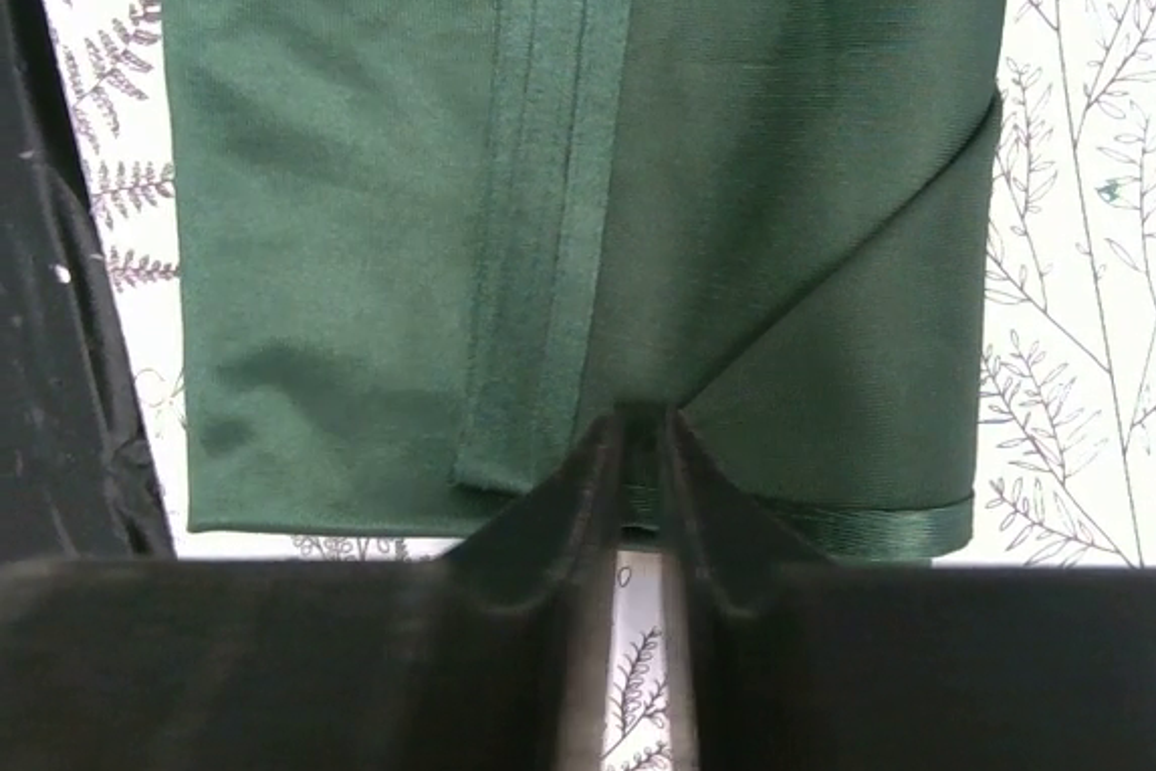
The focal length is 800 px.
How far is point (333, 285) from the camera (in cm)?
16.1
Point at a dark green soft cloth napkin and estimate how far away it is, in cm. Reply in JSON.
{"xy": [561, 126], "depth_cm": 14.6}
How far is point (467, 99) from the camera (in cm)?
15.1
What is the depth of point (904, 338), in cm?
13.4
